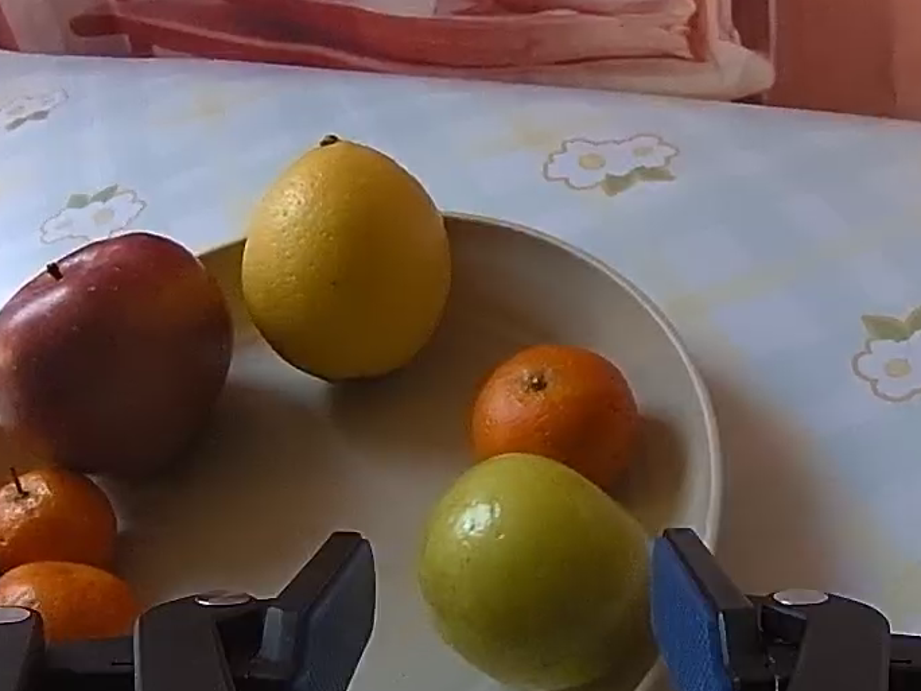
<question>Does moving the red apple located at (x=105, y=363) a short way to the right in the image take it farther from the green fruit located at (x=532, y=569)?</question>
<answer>no</answer>
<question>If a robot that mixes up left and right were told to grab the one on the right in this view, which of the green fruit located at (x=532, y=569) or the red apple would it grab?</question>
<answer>the red apple</answer>
